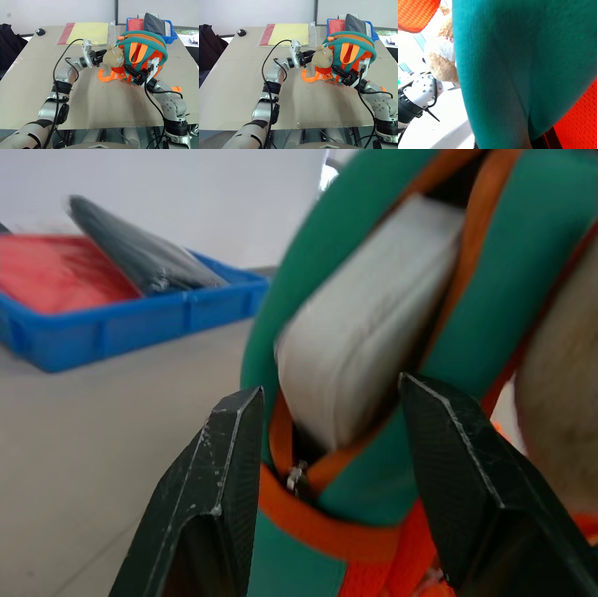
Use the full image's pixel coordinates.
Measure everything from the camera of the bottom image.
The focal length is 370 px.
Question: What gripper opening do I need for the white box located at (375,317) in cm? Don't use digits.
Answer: Three centimetres.

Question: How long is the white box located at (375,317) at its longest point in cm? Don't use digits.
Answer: Seven centimetres.

